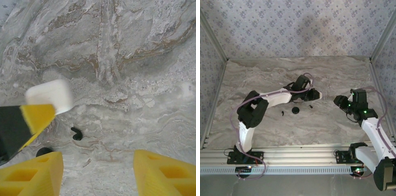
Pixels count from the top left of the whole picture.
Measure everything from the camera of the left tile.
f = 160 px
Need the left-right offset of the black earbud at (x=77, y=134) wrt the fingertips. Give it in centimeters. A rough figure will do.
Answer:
left 3
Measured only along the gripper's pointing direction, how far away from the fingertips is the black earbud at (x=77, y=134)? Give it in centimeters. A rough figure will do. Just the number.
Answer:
15
